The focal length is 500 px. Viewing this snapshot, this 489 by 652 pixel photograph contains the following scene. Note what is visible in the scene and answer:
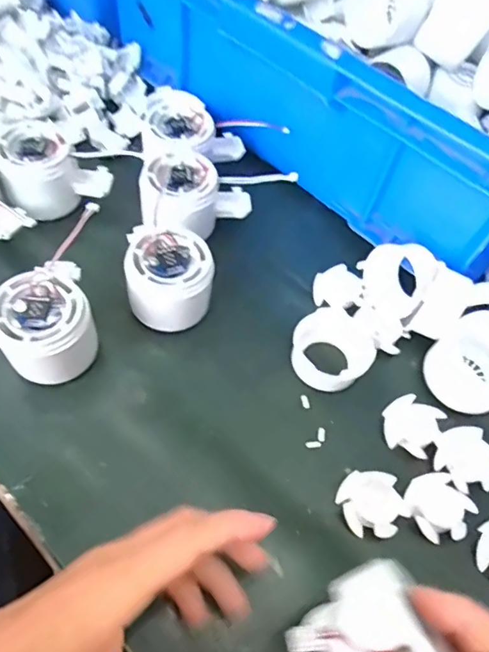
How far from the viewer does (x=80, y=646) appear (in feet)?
0.60

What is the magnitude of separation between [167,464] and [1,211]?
9.15 inches

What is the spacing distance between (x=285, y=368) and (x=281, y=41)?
0.23 metres

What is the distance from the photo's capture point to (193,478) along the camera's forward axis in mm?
310

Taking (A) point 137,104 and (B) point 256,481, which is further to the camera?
(A) point 137,104

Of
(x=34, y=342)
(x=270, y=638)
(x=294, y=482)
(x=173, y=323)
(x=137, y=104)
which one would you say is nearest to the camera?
(x=270, y=638)

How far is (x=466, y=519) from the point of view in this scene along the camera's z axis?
0.31 m

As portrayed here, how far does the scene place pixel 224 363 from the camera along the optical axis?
35.5cm

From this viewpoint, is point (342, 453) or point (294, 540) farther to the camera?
point (342, 453)

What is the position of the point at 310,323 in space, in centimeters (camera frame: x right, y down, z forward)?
(4.6, -0.1, 36.0)

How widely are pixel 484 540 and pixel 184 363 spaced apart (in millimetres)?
224

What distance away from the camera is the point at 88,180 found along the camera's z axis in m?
0.41

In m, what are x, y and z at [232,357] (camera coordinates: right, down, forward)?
(-0.009, 0.024, 0.358)

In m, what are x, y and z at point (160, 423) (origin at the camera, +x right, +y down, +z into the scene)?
(-0.056, 0.065, 0.325)

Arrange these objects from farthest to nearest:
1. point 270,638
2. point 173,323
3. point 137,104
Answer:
point 137,104 > point 173,323 > point 270,638

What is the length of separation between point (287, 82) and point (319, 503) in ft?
1.02

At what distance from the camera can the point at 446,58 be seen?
0.49 meters

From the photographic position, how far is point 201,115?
0.43m

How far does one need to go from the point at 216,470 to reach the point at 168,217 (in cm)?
18.0

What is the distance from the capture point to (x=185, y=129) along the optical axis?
1.375 ft

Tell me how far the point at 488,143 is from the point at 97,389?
0.29 metres

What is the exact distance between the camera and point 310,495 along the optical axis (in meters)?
0.31

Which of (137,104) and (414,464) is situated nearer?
(414,464)
